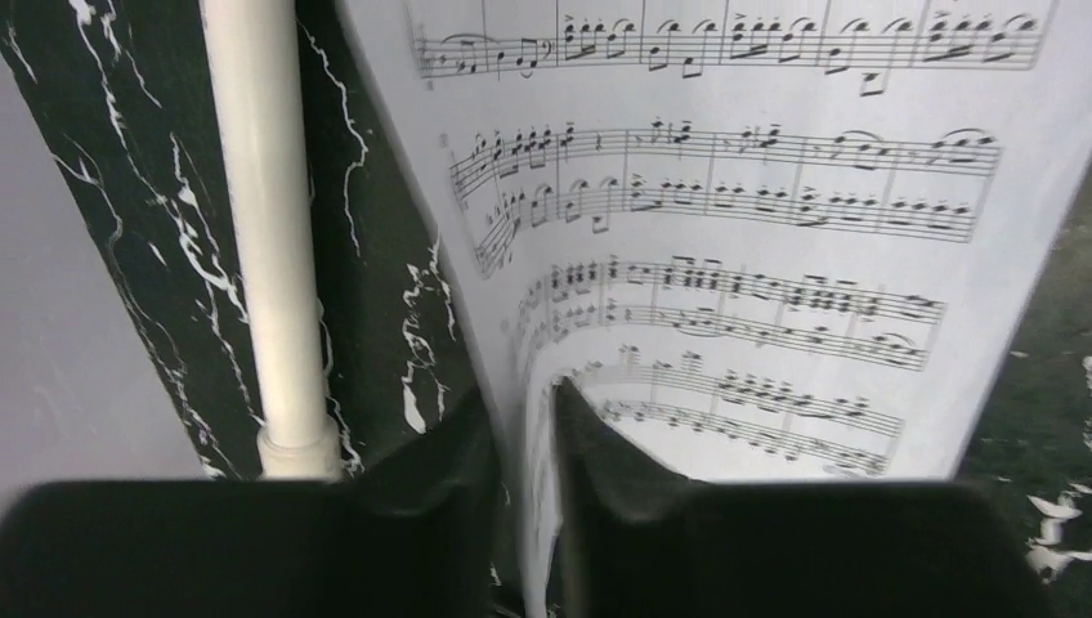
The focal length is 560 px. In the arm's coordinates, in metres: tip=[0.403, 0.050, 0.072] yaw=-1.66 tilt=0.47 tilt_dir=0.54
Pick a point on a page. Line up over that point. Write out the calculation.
Page: at (744, 187)
Going straight down, the gripper lands at: (573, 294)
Error right in the picture ≈ 0.049 m
Error up in the picture ≈ 0.043 m
Picture right, in the arm's axes = (cos(yaw), sin(yaw)) = (cos(-1.66), sin(-1.66)) = (-0.089, -0.996)
Picture up, in the arm's axes = (-sin(yaw), cos(yaw)) = (0.996, -0.089)
Move = error right × picture right + error up × picture up = 0.049 × (-0.089, -0.996) + 0.043 × (0.996, -0.089) = (0.038, -0.053) m
Target = tip + move = (0.403, 0.050) + (0.038, -0.053) = (0.441, -0.003) m
Length of the move = √(0.038² + (-0.053)²) = 0.065 m
Lined up before moving (within 0.02 m)? 0.065 ≥ 0.02, so no
